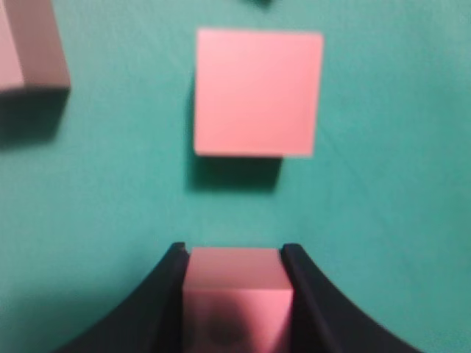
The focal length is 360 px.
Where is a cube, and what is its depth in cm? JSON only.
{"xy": [238, 290], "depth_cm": 9.2}
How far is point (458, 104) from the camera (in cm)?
12.5
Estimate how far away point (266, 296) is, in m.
0.093
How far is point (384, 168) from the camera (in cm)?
12.7
